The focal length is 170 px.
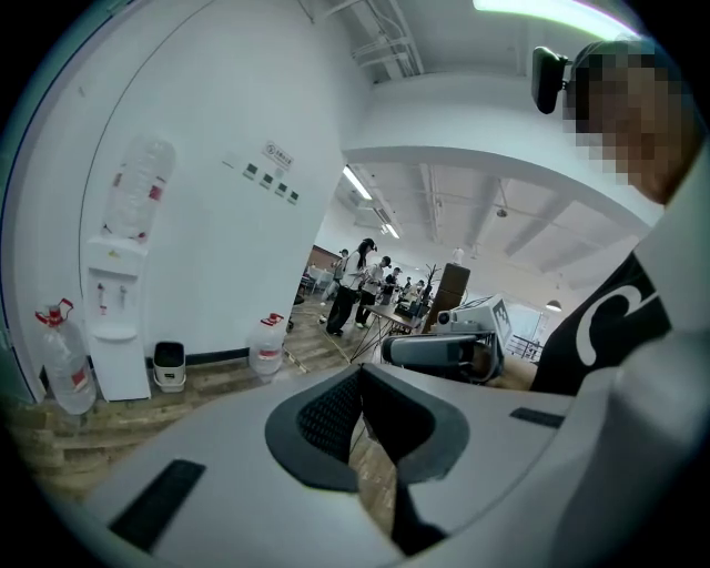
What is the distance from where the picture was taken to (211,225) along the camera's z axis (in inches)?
33.99

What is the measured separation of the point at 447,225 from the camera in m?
4.882

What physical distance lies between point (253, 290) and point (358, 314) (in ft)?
8.934

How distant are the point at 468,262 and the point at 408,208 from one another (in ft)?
8.845

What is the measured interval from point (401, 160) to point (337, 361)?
241.0cm

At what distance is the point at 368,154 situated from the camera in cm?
150.9

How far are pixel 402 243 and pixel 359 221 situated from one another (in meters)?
1.692

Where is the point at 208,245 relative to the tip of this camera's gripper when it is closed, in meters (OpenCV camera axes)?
(-0.997, -0.304, 0.776)

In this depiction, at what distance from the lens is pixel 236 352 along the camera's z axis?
1.270 meters

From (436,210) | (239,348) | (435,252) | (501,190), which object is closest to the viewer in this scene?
(239,348)

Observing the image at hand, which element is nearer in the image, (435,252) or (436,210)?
(436,210)

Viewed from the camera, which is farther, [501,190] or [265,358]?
[501,190]

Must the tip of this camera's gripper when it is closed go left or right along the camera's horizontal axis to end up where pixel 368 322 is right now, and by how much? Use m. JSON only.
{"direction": "right", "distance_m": 0.288}

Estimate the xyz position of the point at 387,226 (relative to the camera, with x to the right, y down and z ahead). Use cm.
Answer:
(103.0, -189.3, 539.2)

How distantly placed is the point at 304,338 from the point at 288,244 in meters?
1.377

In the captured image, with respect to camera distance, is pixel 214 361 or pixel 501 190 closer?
pixel 214 361

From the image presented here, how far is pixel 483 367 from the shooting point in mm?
151

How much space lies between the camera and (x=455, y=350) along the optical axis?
14.9 centimetres

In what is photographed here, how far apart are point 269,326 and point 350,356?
51.79 inches

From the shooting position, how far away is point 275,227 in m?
1.279

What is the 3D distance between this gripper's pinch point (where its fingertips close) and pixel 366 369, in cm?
1.3

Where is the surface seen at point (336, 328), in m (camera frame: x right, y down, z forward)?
(-0.344, 0.778, 2.787)

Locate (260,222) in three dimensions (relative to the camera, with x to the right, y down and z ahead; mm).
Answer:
(-748, -473, 1152)

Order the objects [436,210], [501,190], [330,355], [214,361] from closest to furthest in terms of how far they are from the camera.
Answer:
[214,361]
[330,355]
[501,190]
[436,210]

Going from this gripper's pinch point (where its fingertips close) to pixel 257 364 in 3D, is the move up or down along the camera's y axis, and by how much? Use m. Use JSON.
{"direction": "down", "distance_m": 0.659}

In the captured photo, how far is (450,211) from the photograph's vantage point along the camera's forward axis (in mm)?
4097

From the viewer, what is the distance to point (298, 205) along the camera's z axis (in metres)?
1.387
